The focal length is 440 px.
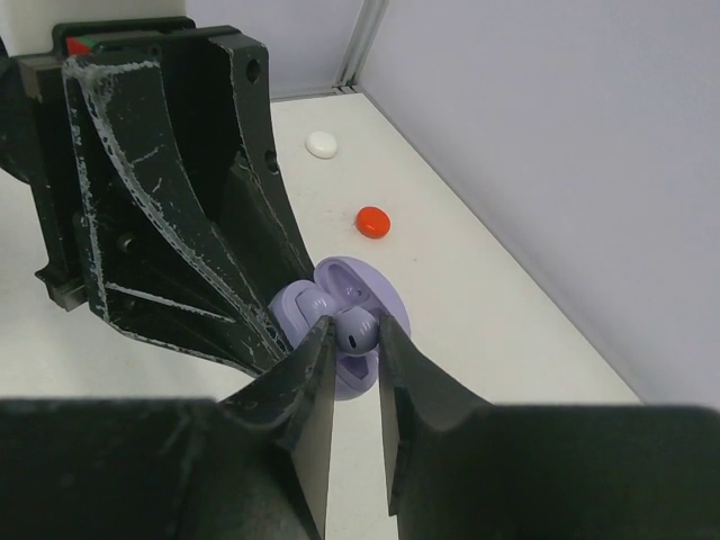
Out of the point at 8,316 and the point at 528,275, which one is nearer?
the point at 8,316

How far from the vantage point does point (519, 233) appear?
71.1cm

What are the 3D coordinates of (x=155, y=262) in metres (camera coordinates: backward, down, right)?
(-0.162, -0.004, -0.076)

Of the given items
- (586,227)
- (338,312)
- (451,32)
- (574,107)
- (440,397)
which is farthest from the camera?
(451,32)

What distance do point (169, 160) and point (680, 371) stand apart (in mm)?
702

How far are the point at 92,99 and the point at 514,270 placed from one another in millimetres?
659

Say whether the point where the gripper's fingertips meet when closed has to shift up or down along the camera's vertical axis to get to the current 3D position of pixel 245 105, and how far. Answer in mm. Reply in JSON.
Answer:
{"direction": "up", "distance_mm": 77}

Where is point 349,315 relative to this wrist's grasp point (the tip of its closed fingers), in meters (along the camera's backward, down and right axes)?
(-0.001, -0.003, -0.003)

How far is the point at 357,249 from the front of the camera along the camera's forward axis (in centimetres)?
58.9

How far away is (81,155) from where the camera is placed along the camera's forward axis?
12.1 centimetres

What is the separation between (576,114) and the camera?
1.934 ft

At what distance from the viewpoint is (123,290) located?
0.156m

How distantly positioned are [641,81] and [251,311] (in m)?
0.584

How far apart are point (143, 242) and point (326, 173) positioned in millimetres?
517

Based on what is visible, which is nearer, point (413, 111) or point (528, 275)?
point (528, 275)

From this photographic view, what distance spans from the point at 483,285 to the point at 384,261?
0.158 metres

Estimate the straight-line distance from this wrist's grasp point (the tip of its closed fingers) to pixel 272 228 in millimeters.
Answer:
51

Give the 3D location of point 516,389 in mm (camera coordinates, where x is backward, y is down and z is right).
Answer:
(-552, 147, 196)

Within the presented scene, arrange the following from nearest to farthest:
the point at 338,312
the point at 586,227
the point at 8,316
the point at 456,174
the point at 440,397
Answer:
the point at 440,397 → the point at 338,312 → the point at 8,316 → the point at 586,227 → the point at 456,174

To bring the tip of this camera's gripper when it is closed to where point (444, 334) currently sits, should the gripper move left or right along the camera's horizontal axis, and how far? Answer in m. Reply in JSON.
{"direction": "right", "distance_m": 0.107}

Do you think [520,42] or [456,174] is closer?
[520,42]

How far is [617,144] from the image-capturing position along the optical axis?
566 millimetres

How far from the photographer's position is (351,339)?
0.478 ft

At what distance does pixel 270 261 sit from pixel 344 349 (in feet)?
0.169

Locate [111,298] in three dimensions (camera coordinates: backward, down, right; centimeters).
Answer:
(-15.8, 0.9, -9.1)

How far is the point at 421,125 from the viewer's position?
0.786 metres

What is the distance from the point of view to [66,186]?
0.454 feet
